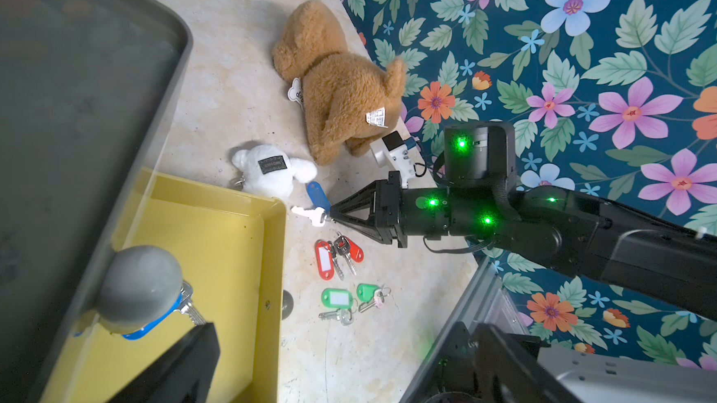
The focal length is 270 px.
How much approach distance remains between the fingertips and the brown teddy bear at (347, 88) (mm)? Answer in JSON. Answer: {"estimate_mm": 322}
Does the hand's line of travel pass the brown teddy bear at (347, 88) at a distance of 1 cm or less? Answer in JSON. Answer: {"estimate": false}
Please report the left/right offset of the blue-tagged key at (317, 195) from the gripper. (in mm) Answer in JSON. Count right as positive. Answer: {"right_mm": -47}
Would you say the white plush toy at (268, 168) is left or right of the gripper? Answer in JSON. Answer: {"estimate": "left"}
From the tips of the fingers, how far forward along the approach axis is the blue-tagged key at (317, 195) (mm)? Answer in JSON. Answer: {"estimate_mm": 291}
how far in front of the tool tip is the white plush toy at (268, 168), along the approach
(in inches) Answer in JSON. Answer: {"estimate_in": 9.4}
